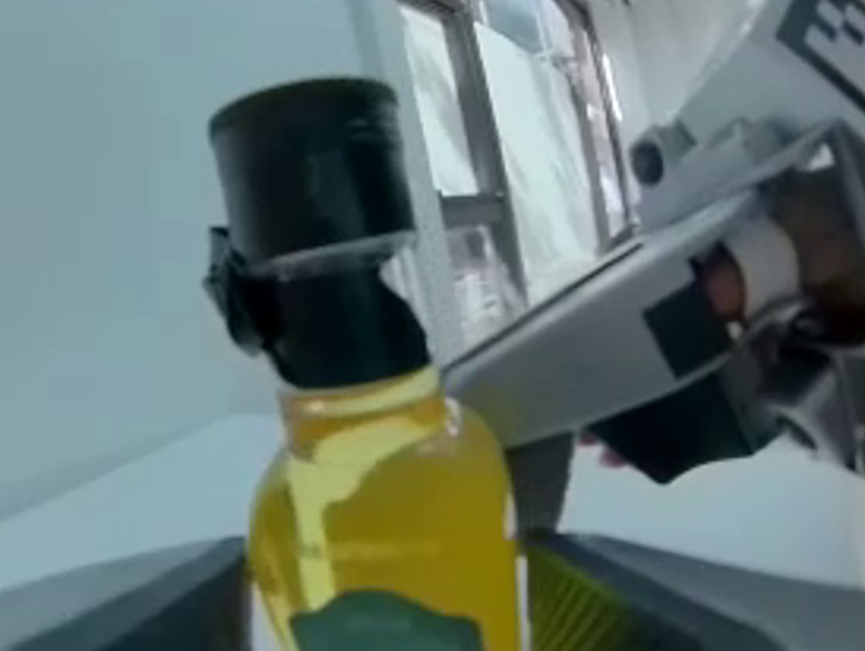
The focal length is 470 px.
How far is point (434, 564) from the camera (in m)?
0.072
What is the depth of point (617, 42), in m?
2.853
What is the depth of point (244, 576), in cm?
8.3
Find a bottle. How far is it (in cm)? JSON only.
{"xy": [383, 557], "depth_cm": 7.2}
